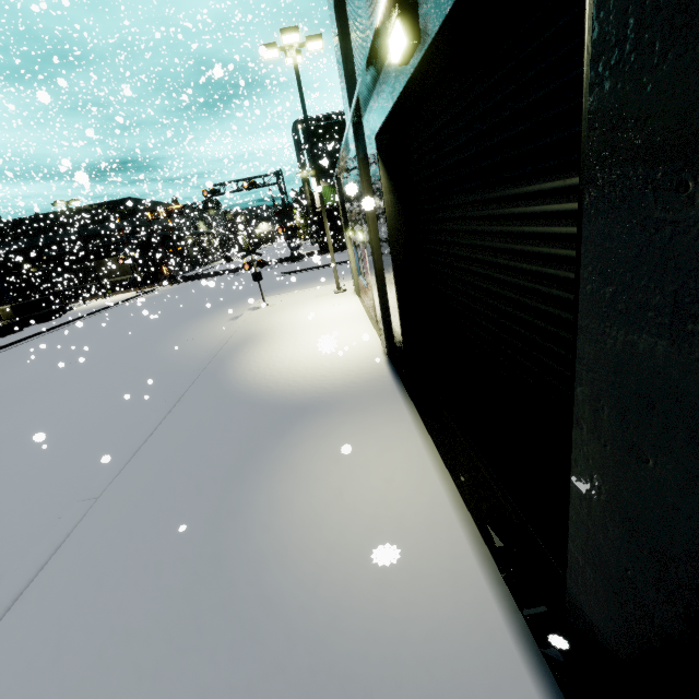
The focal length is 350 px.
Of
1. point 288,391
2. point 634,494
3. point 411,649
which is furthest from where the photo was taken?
point 288,391

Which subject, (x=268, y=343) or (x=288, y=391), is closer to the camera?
(x=288, y=391)

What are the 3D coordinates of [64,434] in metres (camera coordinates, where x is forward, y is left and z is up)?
(8.18, 6.66, -1.98)

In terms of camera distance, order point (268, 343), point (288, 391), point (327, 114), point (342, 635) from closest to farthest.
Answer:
point (342, 635)
point (288, 391)
point (268, 343)
point (327, 114)

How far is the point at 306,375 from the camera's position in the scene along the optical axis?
8180mm

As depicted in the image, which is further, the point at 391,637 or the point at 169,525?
the point at 169,525

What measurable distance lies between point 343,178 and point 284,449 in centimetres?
1091

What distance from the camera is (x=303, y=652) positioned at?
9.25ft

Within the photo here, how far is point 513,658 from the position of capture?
8.38 feet

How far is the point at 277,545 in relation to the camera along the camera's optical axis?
3.84 m

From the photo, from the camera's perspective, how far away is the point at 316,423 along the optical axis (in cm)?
608

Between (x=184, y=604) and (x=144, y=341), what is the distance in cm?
1505

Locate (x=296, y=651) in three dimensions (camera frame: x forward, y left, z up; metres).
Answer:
(2.84, 0.43, -2.45)

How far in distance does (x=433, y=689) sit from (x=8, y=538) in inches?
245

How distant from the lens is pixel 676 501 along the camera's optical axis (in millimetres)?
1352

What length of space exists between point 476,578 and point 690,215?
3.20 meters

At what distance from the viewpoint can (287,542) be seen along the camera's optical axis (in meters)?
3.86

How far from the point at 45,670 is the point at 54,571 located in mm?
1274

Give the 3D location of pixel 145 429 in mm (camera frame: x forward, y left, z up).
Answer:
(6957, 4055, -1598)

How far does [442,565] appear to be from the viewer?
10.8 ft

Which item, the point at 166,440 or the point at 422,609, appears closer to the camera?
the point at 422,609

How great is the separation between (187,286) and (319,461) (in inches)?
1454

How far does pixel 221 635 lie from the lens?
306 cm
